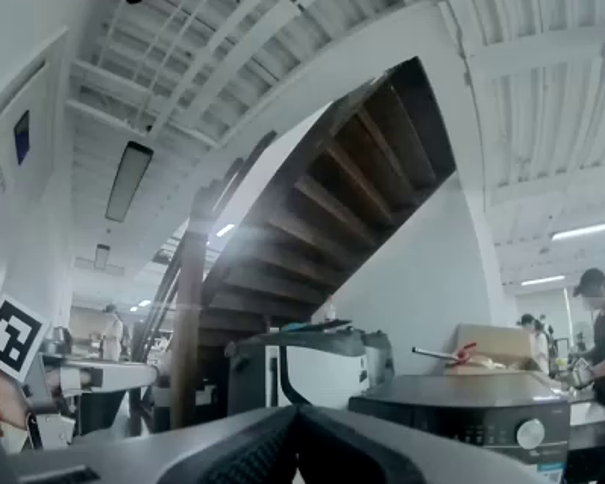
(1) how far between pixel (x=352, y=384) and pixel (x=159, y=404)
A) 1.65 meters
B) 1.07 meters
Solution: A
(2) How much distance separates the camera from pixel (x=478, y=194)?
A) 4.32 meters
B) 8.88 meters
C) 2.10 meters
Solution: C
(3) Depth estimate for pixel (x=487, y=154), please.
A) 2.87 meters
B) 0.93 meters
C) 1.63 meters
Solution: C
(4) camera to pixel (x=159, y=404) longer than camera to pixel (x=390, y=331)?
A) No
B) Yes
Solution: A
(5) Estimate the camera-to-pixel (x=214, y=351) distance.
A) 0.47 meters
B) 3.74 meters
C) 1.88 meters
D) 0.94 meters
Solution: C
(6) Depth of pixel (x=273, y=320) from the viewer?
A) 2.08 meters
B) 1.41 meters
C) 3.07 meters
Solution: A
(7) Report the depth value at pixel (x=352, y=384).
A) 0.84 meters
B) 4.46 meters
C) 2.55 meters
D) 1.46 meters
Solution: A
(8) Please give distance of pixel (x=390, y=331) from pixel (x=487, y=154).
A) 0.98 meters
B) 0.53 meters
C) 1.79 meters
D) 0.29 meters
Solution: C
